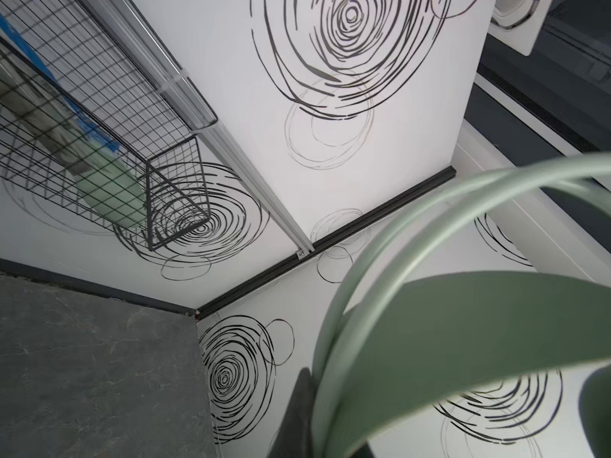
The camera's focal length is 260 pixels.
1. distance from camera to pixel (139, 437)?
50.6 centimeters.
2. Assess if pixel (107, 98) is at a larger distance from the camera than pixel (320, 313). (yes/no)
No.
3. Which has more distance from the camera: pixel (267, 22) or pixel (48, 401)?
Pixel (48, 401).
